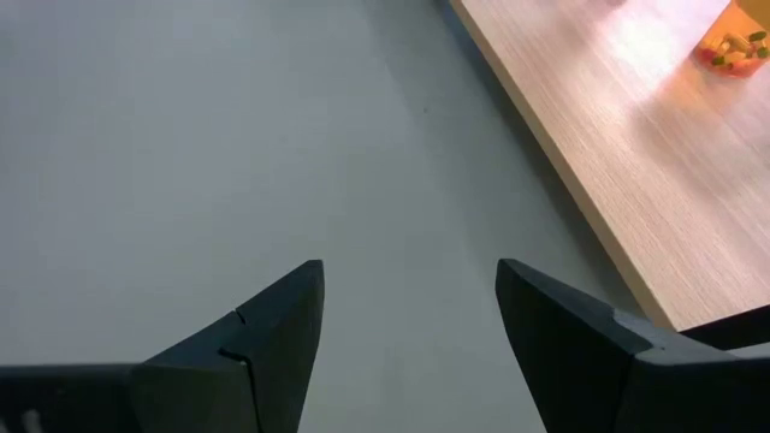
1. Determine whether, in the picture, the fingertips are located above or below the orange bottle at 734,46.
Below
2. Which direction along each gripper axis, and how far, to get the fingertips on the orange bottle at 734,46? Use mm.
210 millimetres to the right, 70 millimetres up, 169 millimetres forward
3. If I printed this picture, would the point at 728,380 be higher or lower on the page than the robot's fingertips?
Lower
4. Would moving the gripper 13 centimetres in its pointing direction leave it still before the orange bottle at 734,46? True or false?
True
